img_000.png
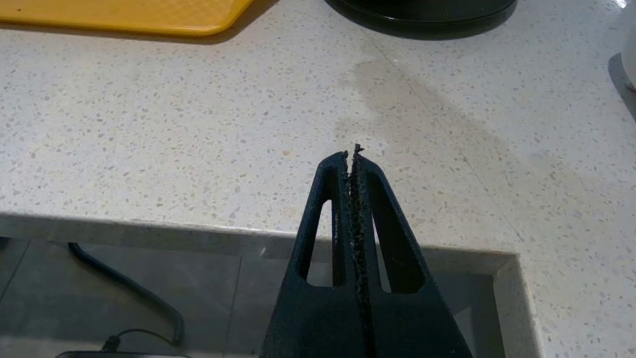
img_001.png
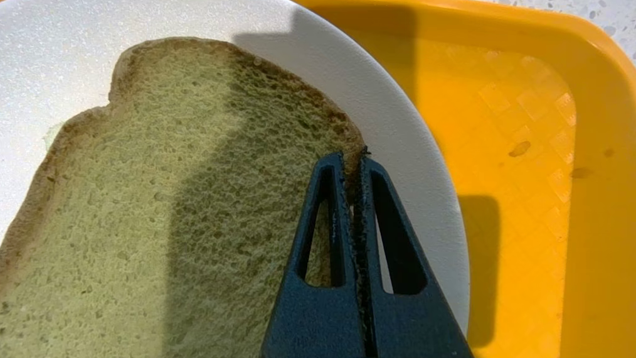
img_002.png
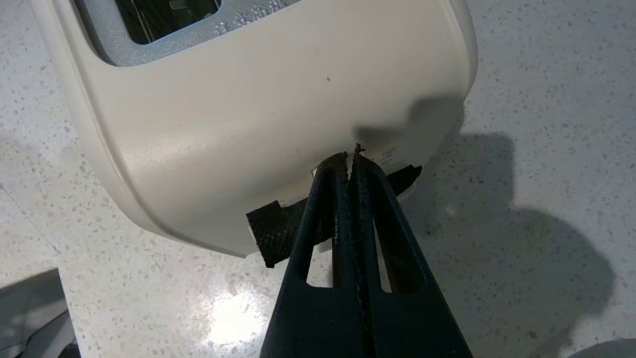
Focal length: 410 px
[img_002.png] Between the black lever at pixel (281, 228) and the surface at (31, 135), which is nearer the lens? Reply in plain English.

Comparing how far the surface at (31, 135) and the black lever at pixel (281, 228) are from the camera, the nearer is the black lever at pixel (281, 228).

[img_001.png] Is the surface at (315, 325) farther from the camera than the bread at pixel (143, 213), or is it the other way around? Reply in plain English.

Of the surface at (315, 325) and the bread at pixel (143, 213), the one farther from the camera is the bread at pixel (143, 213).

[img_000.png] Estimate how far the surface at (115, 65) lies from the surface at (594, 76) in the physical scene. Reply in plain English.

Measured point to point, the surface at (594, 76) and the surface at (115, 65) are 39.0 cm apart.

